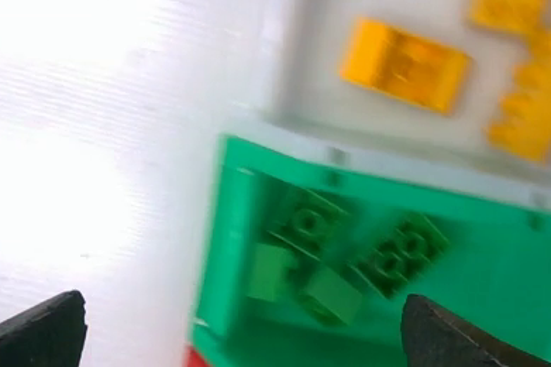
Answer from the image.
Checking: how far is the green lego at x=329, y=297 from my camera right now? 29.9 cm
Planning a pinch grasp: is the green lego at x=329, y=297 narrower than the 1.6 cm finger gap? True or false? false
